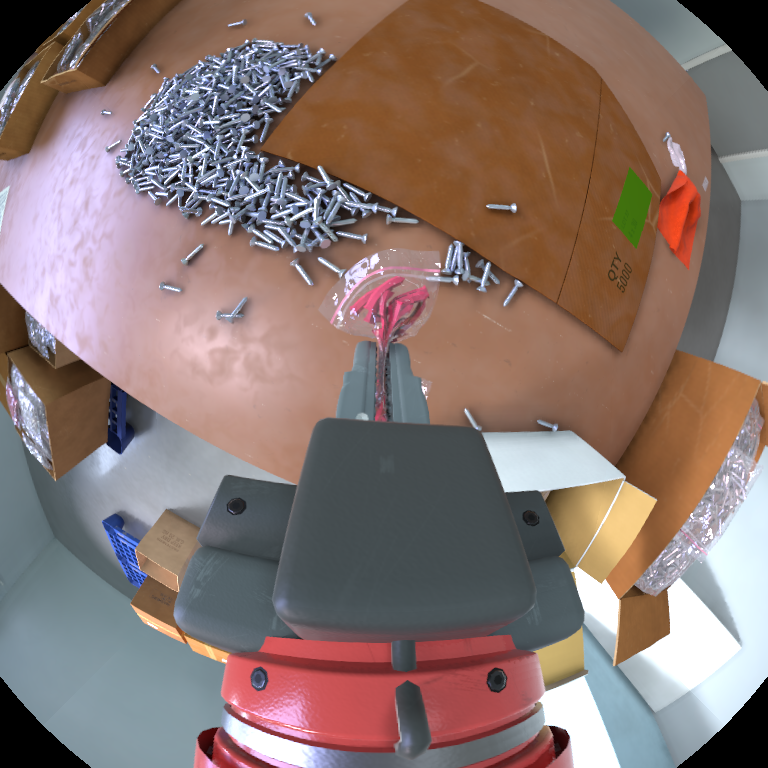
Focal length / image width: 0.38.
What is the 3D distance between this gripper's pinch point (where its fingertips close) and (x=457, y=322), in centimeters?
14.8

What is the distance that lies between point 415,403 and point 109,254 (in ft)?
1.440

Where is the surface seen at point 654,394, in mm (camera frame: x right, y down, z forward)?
(434, 17, 323)

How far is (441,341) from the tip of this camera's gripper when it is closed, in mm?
141

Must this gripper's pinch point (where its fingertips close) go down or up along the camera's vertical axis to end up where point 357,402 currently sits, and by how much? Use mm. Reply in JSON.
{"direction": "down", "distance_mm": 24}

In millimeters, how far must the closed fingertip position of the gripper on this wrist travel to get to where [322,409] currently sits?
163

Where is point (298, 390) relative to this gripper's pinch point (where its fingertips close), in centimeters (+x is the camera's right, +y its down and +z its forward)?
(-9.0, 2.4, 13.5)

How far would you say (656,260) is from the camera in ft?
0.853

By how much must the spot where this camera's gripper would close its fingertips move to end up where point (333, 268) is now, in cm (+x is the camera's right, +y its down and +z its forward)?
(-4.7, -9.4, 9.2)

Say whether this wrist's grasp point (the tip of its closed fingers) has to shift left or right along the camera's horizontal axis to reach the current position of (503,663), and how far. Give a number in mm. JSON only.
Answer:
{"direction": "right", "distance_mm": 18}

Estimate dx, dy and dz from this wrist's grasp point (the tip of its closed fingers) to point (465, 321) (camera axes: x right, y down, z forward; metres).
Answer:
(0.085, -0.047, 0.118)

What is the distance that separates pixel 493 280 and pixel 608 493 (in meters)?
0.271

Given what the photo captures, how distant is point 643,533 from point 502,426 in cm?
28.5

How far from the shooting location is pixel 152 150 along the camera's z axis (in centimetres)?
18.7

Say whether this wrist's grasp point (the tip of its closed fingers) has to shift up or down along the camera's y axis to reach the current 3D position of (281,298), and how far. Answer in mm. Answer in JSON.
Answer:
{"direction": "up", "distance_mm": 70}

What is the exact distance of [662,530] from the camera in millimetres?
225

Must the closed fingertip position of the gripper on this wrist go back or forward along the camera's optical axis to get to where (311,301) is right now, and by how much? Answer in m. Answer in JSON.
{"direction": "forward", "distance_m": 0.108}

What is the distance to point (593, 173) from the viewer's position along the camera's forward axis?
8.78 inches

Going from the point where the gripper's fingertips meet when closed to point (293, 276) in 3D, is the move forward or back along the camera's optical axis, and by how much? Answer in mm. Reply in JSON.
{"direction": "forward", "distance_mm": 99}

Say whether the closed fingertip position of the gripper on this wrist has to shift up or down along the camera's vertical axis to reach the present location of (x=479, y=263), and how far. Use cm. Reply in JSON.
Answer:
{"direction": "up", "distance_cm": 10.3}
